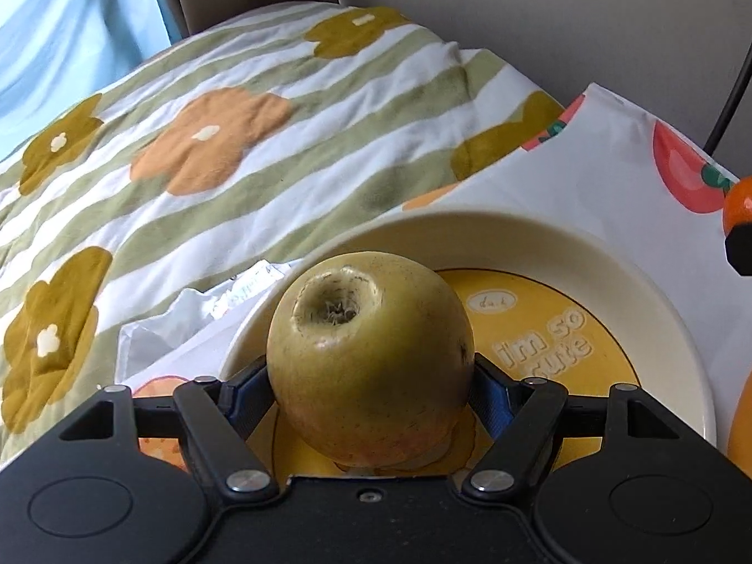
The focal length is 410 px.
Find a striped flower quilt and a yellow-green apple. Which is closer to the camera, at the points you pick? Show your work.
Striped flower quilt: at (184, 150), depth ≈ 60.9 cm
Yellow-green apple: at (370, 360), depth ≈ 10.4 cm
Depths: 10.4 < 60.9
Closer: yellow-green apple
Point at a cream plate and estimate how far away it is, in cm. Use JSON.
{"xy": [624, 268], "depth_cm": 15.8}
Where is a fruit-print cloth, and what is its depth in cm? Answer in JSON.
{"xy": [599, 160], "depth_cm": 23.7}
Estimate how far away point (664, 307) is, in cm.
14.4
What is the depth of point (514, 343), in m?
0.17
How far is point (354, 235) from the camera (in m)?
0.19
